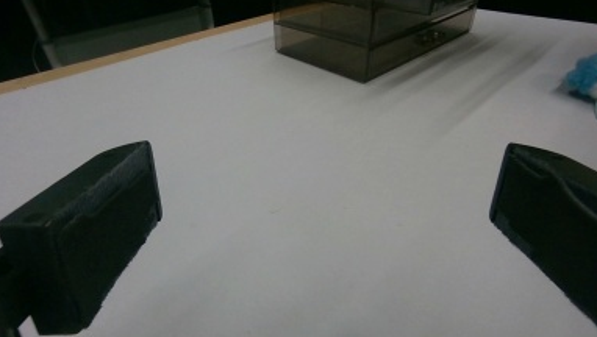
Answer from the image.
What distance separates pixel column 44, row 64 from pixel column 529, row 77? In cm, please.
Roughly 187.0 centimeters in a straight line.
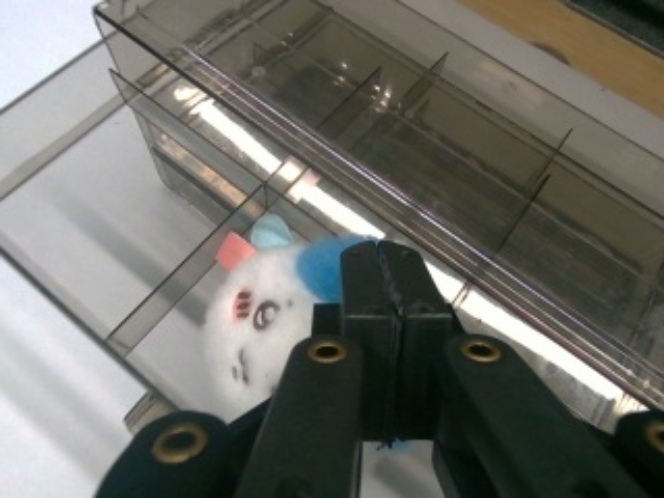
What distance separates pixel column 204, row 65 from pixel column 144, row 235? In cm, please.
Roughly 11.3 centimeters in a straight line.
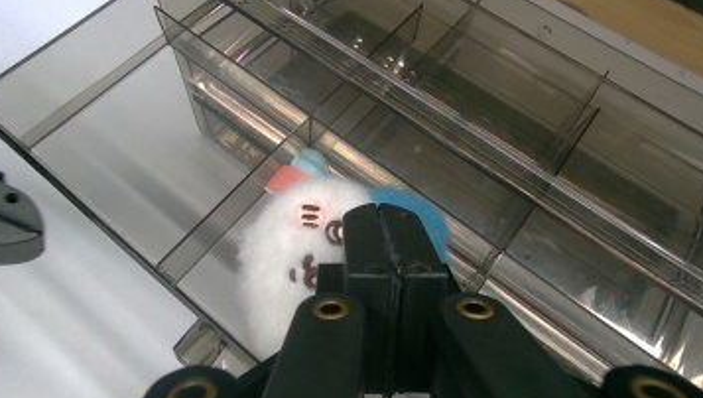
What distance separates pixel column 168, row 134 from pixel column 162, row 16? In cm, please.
Roughly 8.2 centimeters in a straight line.
